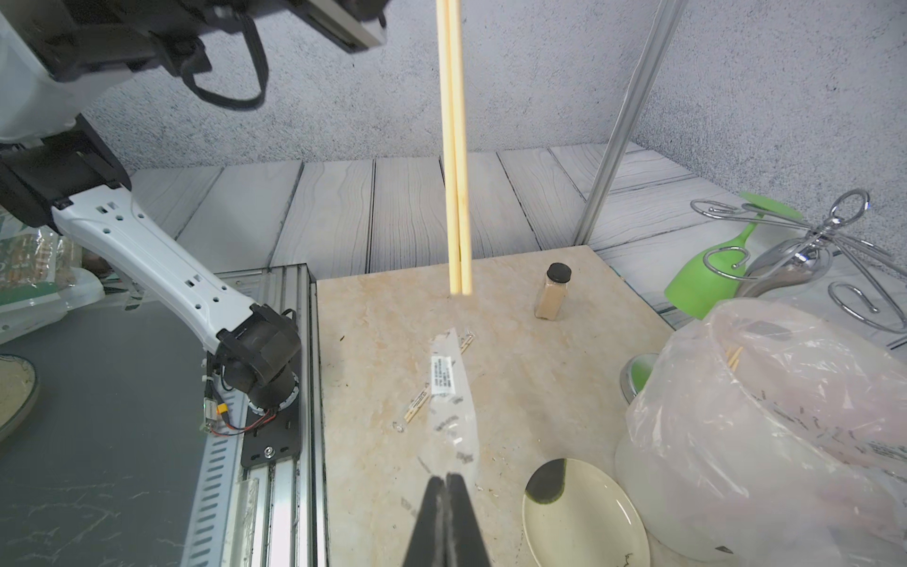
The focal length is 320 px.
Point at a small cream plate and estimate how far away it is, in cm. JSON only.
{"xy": [587, 528], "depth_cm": 39.0}
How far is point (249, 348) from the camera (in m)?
0.37
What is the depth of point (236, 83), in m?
0.47
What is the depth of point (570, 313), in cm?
65.4
